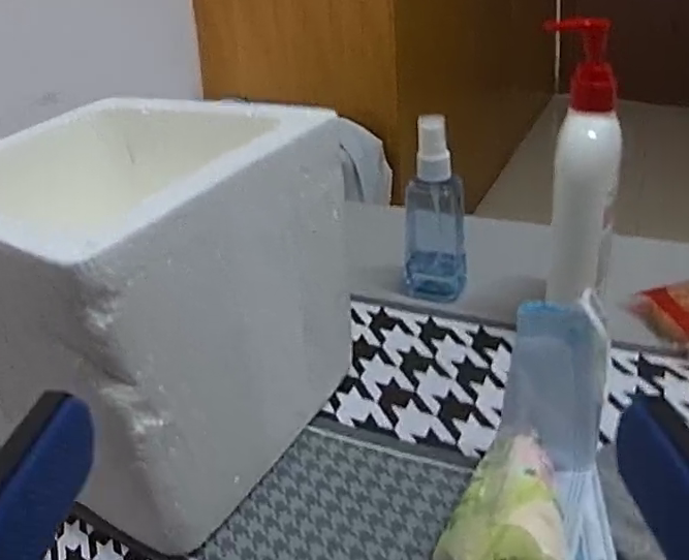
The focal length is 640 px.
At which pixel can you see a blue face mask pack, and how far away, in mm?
(559, 392), 258 mm

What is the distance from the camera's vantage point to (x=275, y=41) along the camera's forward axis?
1529mm

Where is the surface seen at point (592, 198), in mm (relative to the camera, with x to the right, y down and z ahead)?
(140, -44, 336)

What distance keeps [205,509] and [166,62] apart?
1.497 m

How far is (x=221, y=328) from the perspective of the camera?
0.840 ft

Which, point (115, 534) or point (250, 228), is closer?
point (250, 228)

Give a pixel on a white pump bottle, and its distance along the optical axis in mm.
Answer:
(578, 193), 337 mm

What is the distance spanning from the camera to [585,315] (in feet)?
0.793

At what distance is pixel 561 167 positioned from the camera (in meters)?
0.339

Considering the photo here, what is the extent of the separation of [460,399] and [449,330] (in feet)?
0.225

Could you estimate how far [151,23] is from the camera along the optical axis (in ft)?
4.774

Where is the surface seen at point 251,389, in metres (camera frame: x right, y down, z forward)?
(-0.042, 0.050, 0.286)

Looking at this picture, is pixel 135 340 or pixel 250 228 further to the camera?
pixel 250 228

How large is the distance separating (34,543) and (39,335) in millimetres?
153

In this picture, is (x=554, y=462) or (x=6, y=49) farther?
(x=6, y=49)

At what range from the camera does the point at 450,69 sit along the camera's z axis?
1.791m

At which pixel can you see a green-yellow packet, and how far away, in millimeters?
[503,521], 208 millimeters

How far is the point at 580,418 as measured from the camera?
0.856 ft

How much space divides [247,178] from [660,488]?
0.201m

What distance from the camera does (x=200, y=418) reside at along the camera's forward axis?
256 millimetres

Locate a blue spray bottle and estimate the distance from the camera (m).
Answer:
[436,216], 0.422 m

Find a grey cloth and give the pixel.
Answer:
(637,546)
